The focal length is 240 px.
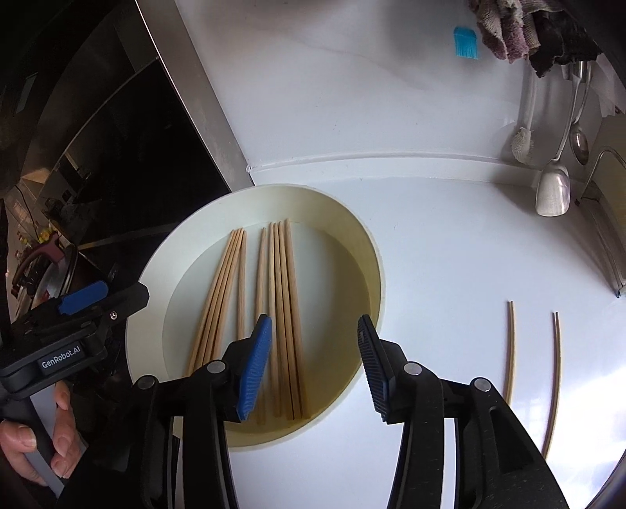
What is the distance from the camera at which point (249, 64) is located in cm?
22.8

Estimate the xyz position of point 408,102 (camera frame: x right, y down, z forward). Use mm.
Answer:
(129, -225, 255)

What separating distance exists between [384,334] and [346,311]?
0.162ft

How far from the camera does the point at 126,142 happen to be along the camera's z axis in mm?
246

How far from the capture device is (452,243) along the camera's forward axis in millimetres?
270

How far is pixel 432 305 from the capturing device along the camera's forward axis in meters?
0.236

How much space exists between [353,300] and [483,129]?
32.7 cm

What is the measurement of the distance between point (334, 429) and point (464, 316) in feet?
0.580

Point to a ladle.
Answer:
(554, 188)

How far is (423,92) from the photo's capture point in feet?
0.776

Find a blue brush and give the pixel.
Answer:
(466, 41)

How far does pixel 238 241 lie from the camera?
0.991 feet

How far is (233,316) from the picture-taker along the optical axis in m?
0.246

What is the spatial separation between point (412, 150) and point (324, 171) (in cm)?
14.8

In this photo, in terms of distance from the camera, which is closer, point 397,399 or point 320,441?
point 397,399

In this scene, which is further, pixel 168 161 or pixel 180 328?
pixel 168 161

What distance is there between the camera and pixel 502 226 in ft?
0.866

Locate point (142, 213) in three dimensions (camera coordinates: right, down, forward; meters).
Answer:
(-0.350, -0.107, 0.388)

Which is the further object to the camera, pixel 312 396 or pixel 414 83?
pixel 414 83
